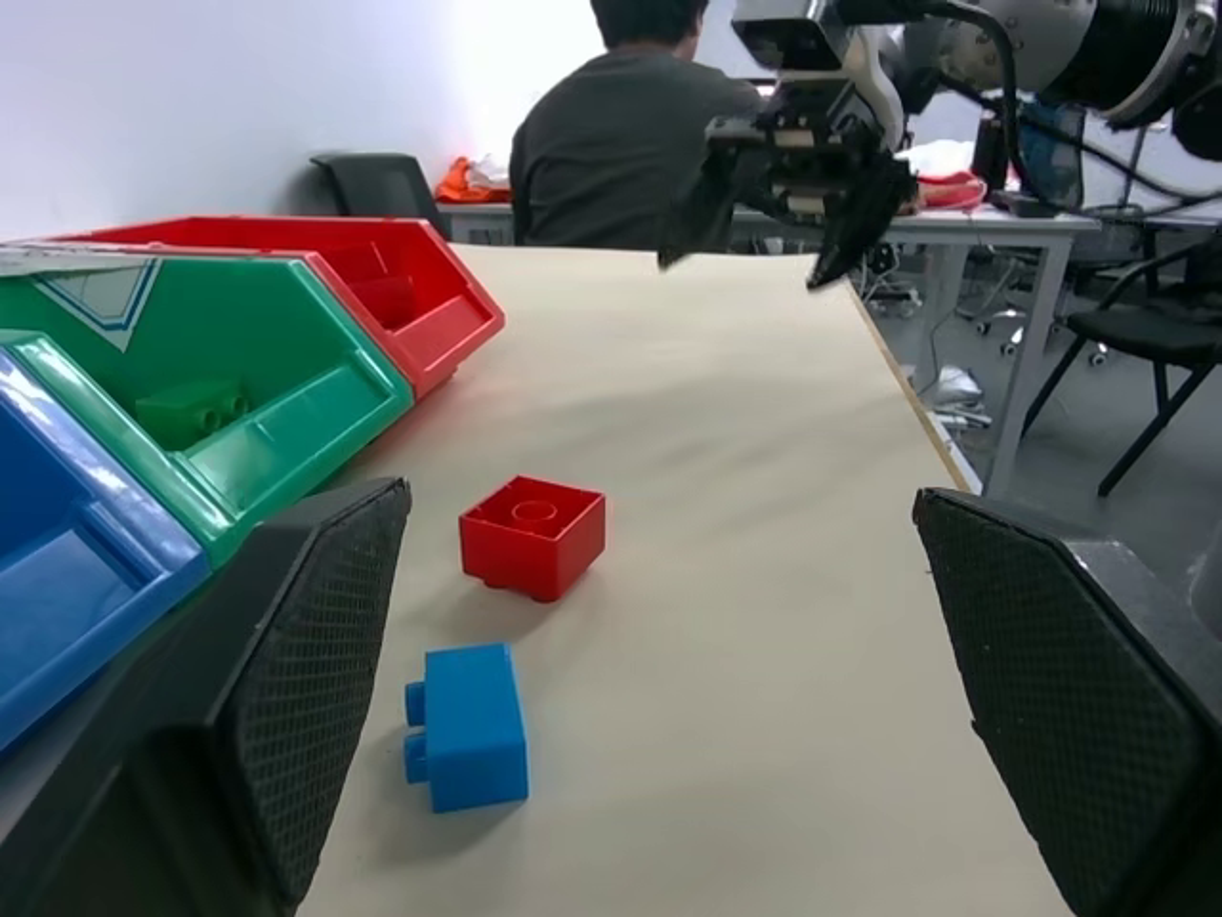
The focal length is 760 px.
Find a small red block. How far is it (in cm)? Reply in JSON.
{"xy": [537, 533], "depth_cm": 22.1}
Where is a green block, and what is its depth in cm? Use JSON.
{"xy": [239, 476], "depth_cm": 20.3}
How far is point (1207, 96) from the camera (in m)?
0.34
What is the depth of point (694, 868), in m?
0.14
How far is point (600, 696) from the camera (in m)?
0.18
